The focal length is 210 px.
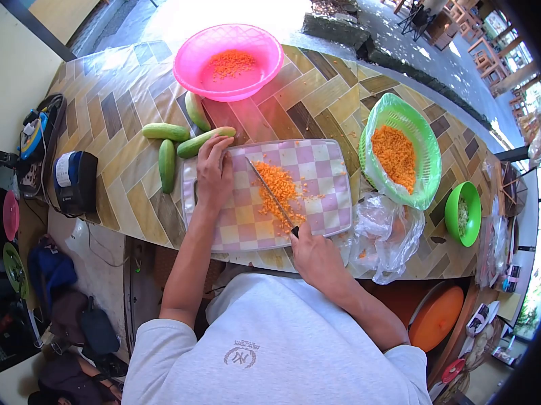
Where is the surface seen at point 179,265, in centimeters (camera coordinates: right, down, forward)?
(-17.2, 12.3, 35.8)

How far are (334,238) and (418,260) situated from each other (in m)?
0.316

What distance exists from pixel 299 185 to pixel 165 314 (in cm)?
38.1

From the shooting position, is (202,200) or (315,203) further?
(315,203)

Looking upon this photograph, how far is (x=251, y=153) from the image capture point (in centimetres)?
43.2

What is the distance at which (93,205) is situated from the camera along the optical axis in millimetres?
398

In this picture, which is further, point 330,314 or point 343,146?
point 343,146

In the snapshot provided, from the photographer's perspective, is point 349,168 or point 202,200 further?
point 349,168

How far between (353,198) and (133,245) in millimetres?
737

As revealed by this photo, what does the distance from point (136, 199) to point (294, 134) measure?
15.70 inches

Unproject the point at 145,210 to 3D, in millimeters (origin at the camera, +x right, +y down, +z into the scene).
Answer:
(-284, 20, 415)

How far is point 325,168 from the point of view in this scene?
43.8 cm

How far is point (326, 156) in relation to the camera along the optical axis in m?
0.436

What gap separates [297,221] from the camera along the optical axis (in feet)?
1.415

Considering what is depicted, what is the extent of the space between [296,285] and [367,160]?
284mm

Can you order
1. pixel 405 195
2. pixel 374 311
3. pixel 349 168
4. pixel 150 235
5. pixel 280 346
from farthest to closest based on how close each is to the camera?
pixel 349 168
pixel 150 235
pixel 405 195
pixel 374 311
pixel 280 346

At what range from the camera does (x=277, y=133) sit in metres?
0.452

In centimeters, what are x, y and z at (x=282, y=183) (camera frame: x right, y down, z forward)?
(2.4, -3.9, 43.0)

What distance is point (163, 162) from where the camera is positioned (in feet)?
1.277

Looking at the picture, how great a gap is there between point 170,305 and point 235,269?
0.200 metres

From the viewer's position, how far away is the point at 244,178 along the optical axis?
42.6 centimetres

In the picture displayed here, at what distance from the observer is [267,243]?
42.4 cm

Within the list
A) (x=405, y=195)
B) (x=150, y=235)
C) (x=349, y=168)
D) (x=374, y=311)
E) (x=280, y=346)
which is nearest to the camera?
(x=280, y=346)
